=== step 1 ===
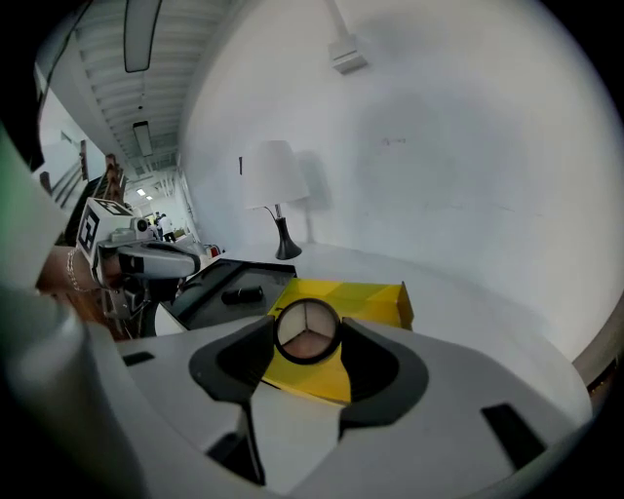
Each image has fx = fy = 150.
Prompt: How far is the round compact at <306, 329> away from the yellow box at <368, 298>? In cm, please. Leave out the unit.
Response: 22

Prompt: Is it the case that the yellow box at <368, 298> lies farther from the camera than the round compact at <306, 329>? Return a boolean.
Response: True

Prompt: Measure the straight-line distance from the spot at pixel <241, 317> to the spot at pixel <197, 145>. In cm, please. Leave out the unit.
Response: 190

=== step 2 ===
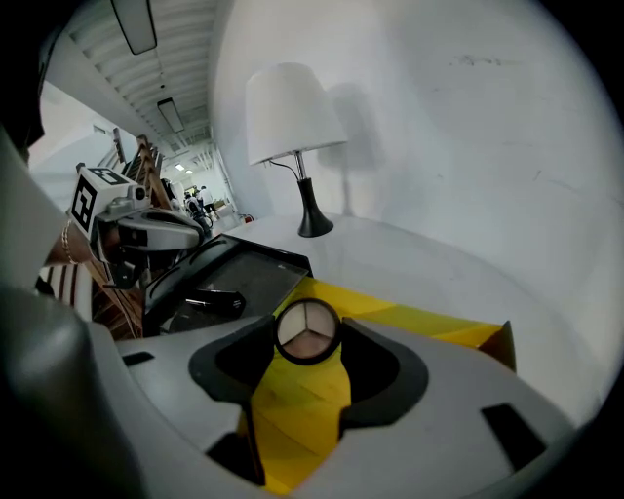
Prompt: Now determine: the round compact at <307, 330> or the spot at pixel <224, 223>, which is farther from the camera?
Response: spot at pixel <224, 223>

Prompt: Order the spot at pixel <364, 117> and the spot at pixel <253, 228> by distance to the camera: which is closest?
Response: spot at pixel <364, 117>

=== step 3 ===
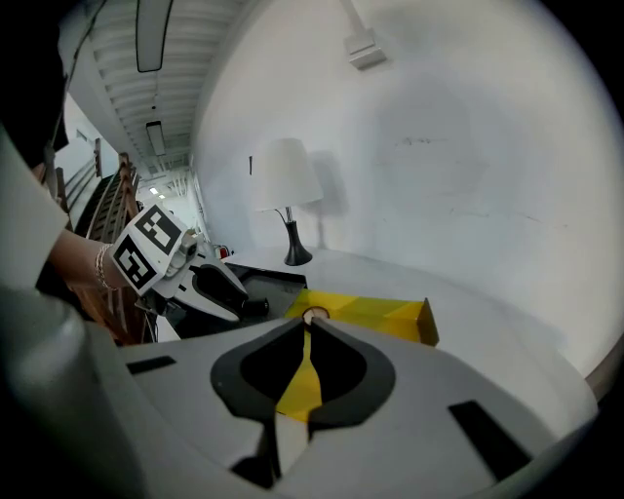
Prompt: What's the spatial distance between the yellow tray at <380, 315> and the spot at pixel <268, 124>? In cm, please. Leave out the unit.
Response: 79

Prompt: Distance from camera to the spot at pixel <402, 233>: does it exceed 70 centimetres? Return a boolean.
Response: False

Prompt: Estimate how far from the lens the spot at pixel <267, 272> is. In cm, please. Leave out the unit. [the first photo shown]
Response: 32

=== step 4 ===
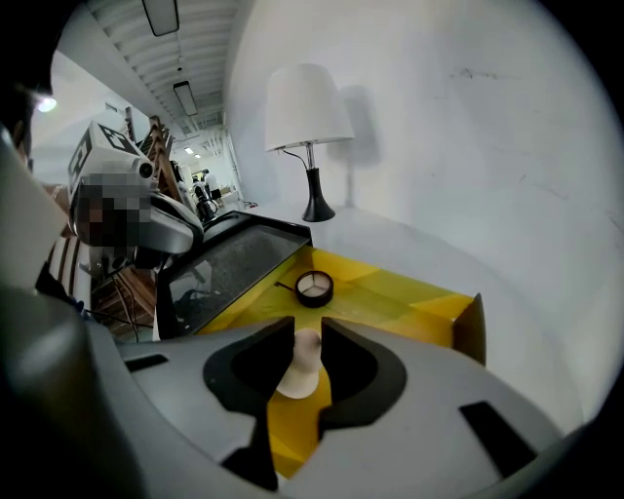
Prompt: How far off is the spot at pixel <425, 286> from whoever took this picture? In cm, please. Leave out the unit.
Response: 13

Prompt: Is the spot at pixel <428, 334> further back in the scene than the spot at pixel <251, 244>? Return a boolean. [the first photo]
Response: False

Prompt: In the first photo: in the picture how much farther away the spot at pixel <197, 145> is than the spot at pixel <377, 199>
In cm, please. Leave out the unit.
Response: 81

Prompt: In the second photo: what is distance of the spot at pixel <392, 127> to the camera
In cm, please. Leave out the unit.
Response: 21

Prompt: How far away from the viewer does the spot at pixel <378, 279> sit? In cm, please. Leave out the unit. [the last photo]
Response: 17

